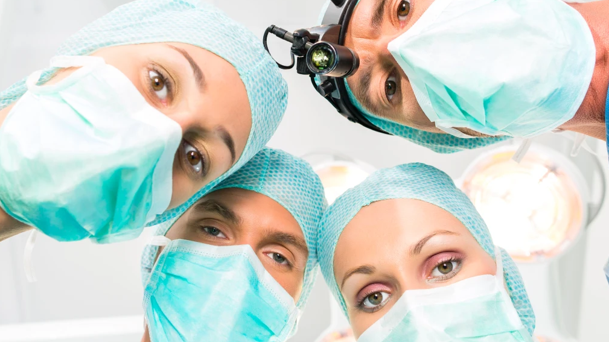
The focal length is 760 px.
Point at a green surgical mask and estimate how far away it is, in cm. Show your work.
Position in the image: (498, 59)
Edge pixels: (388, 50), (593, 64)
Size in pixels = sqrt((593 - 388)**2 + (64 - 50)**2) = 205 px
Actual size ~ 15.4 cm
Depth = focal length * actual size / size in pixels = 760 * 15.4 / 205 = 57.1 cm
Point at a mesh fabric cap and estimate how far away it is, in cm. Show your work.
Position in the image: (189, 32)
Edge pixels: (67, 40), (285, 87)
Size in pixels = sqrt((285 - 67)**2 + (87 - 40)**2) = 223 px
Actual size ~ 17.8 cm
Depth = focal length * actual size / size in pixels = 760 * 17.8 / 223 = 60.7 cm
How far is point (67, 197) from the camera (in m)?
0.51
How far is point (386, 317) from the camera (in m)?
0.59
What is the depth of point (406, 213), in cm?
62.6
